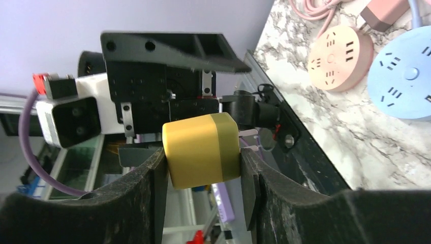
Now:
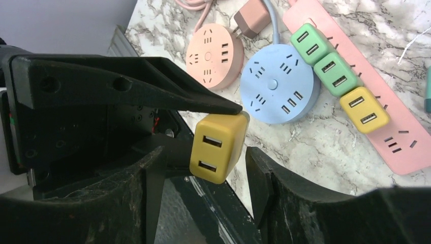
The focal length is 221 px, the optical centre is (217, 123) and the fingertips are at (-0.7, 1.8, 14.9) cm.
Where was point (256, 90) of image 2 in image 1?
[389, 83]
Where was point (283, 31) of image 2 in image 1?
[428, 13]
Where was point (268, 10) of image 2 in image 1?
out of view
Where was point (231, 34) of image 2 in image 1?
[357, 31]
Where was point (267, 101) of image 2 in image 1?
[403, 94]
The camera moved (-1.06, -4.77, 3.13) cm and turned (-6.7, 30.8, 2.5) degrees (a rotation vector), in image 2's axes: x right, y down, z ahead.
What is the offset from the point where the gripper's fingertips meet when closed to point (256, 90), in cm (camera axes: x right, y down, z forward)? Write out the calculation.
Same point in image 1: (389, 83)
Lens distortion: small
Corrected for the turn = (389, 83) rotated by (6.7, -30.8, -2.5) degrees = (245, 63)
Disparity in y = 63 - 90 = -27 px
Pixels from centre = 63 - 123 = -60 px
Depth = (focal length * move down - pixels from centre * move ahead) / disparity = (221 * (-4.77) - (-60) * 3.13) / (-27) = (-1054.17 - (-187.8)) / (-27) = -866.37 / (-27) = 32.1 cm
Right of the camera = (x - centre x) * depth / focal length = (256 - 217) * 32.1 / 221 = 5.7 cm
Down from the camera = (y - centre y) * depth / focal length = (90 - 123) * 32.1 / 221 = -4.8 cm
From the fingertips = (right, down, depth) - fingertips = (5.7, -4.8, 32.1) - (-0.7, 1.8, 14.9) = (6.4, -6.6, 17.2) cm
Is that point where the fingertips would close? no
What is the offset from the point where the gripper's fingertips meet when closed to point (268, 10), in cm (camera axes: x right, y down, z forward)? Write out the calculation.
Same point in image 1: out of view, so can't triangulate
Depth by eye ~ 31.1 cm
Right of the camera = (x - centre x) * depth / focal length = (268 - 217) * 31.1 / 221 = 7.2 cm
Down from the camera = (y - centre y) * depth / focal length = (10 - 123) * 31.1 / 221 = -15.9 cm
From the fingertips = (right, down, depth) - fingertips = (7.2, -15.9, 31.1) - (-0.7, 1.8, 14.9) = (7.9, -17.7, 16.2) cm
Is that point where the fingertips would close? no
